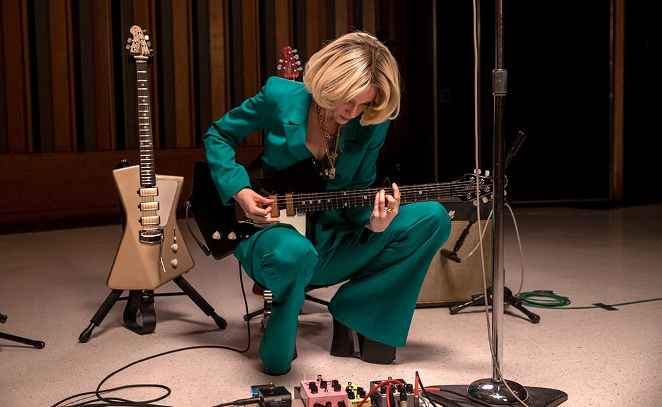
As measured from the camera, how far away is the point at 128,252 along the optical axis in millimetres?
2701

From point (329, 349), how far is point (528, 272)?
163 centimetres

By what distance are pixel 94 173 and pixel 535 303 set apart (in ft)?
12.5

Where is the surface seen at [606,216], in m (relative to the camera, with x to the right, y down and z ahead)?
(2.29, 0.10, 5.79)

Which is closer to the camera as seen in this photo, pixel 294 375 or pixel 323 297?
pixel 294 375

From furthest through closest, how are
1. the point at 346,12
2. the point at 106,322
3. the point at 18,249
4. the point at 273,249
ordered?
the point at 346,12, the point at 18,249, the point at 106,322, the point at 273,249

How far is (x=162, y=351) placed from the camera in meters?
2.51

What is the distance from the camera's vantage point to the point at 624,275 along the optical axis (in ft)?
11.9

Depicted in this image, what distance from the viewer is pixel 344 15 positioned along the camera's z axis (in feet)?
21.9

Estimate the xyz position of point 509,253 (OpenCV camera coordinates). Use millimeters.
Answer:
(1079, 301, 4195)

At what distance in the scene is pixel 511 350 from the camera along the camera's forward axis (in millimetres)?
2490

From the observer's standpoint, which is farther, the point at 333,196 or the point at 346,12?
the point at 346,12

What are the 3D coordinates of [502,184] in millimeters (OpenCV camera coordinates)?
(452, -51, 1833)

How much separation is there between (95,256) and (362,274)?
251 cm

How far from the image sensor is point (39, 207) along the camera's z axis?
17.7 ft

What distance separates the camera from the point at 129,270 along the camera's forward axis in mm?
2709

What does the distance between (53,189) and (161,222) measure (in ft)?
10.1

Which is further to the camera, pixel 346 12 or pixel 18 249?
pixel 346 12

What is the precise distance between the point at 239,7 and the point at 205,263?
2979 millimetres

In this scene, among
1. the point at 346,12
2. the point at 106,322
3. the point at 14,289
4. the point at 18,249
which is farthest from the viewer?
the point at 346,12

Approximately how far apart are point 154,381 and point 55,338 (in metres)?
0.70

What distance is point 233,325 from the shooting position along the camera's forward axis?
2.84 metres

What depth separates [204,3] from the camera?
605 cm
